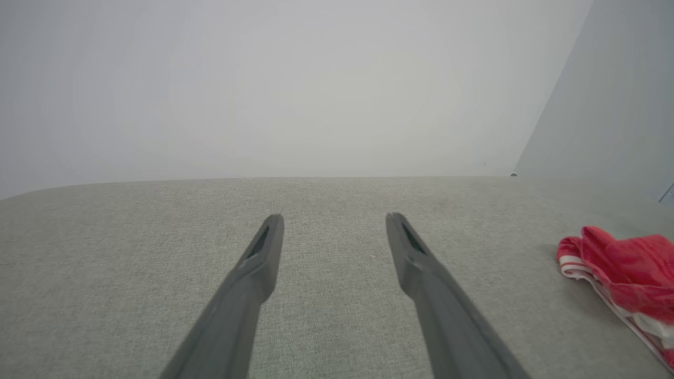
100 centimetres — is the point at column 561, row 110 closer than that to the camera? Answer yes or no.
Yes.
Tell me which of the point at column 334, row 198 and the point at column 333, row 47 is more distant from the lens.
point at column 333, row 47
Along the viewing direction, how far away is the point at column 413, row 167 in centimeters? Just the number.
63.1
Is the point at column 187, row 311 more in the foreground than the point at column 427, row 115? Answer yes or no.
Yes.
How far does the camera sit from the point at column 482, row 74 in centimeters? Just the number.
55.1
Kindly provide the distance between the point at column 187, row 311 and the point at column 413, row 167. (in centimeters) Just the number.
55.4
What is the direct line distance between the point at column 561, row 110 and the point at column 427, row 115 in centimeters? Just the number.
34.7
